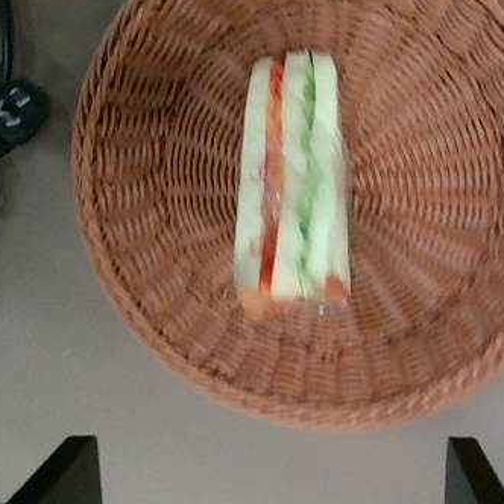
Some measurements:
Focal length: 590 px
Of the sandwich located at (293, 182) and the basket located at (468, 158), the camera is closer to the sandwich.
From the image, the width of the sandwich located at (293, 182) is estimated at 6 centimetres.
